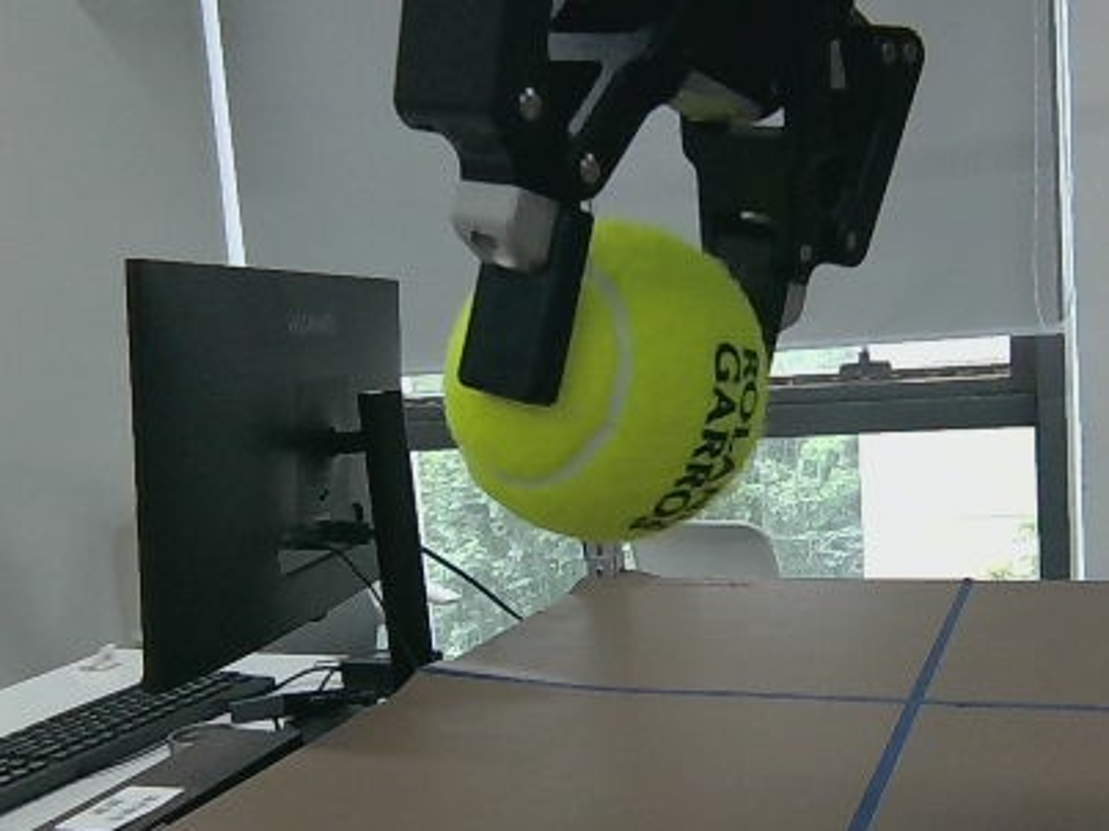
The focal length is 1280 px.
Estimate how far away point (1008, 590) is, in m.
1.197
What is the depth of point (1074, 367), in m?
2.311
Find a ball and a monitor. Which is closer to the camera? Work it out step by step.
Ball: pixel (648, 436), depth ≈ 26.4 cm
Monitor: pixel (268, 422), depth ≈ 107.6 cm
Compare the depths: 26.4 < 107.6
Answer: ball
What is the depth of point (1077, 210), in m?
2.268
